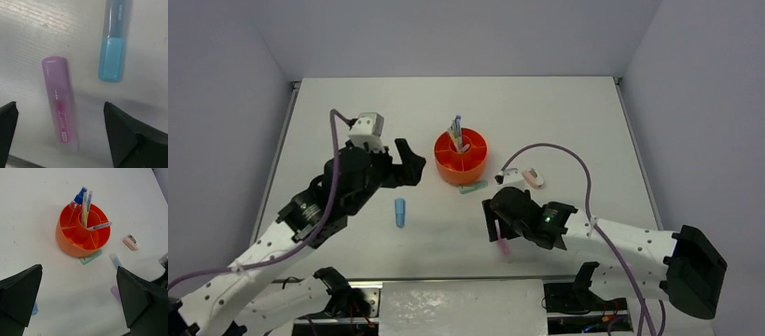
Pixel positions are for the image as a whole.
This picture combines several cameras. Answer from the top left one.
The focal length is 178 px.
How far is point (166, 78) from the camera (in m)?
0.189
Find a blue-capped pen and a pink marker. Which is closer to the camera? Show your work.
Blue-capped pen: pixel (115, 35), depth ≈ 17.4 cm
Pink marker: pixel (61, 103), depth ≈ 19.4 cm
Comparison: 17.4 < 19.4
Answer: blue-capped pen
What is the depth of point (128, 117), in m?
0.107
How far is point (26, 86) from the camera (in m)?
0.209
